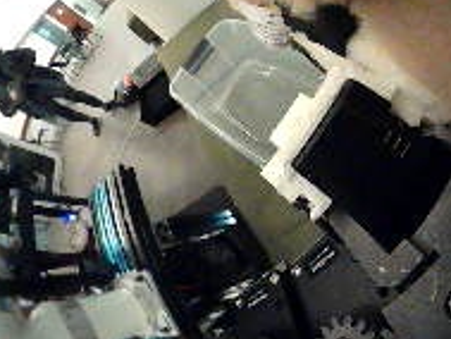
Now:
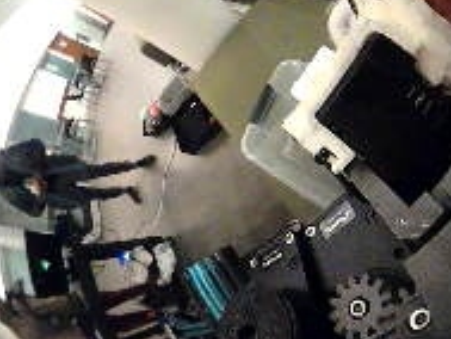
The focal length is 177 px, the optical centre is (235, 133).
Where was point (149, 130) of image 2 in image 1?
[119, 99]
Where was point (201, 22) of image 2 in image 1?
[182, 1]
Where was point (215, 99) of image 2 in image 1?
[174, 64]
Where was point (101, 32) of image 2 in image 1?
[99, 7]
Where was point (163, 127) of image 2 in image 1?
[131, 99]
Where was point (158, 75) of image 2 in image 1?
[140, 52]
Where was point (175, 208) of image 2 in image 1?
hidden
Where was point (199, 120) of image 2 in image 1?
[163, 95]
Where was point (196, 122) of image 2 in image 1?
[160, 96]
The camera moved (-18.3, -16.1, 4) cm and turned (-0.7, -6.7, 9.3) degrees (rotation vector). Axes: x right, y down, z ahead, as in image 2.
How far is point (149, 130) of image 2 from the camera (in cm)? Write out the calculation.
Match in image 1: (119, 99)
Lens distortion: too large to triangulate
Estimated depth ≈ 186.4 cm
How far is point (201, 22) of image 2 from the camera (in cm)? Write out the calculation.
Match in image 1: (182, 1)
Lens distortion: too large to triangulate
Estimated depth ≈ 106.7 cm
